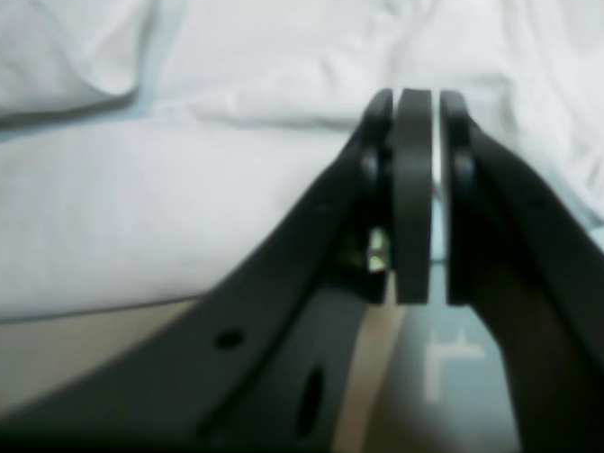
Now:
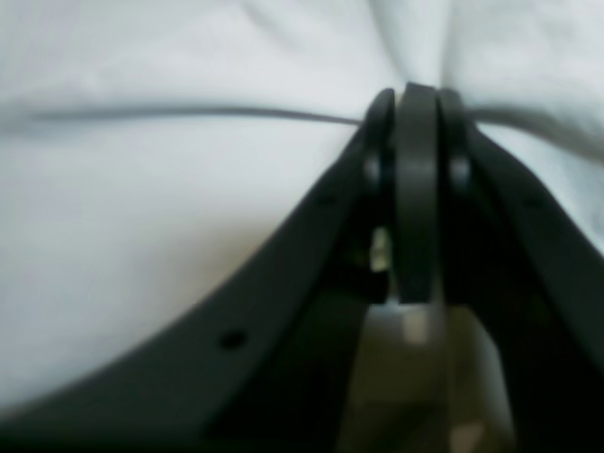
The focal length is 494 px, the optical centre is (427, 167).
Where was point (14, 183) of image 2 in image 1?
hidden
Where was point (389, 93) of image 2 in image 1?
moved
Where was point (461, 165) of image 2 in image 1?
on the gripper
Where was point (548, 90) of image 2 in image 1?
out of view
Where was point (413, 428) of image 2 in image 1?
out of view
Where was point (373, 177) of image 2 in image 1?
on the gripper
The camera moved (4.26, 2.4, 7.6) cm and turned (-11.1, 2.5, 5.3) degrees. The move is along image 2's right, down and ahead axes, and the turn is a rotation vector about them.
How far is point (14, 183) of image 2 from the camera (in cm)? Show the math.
Same point in image 1: hidden, so can't triangulate
Depth by eye ≈ 11.6 cm
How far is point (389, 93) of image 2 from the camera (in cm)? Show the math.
Same point in image 1: it moved, so can't triangulate
Depth by eye ≈ 11.5 cm
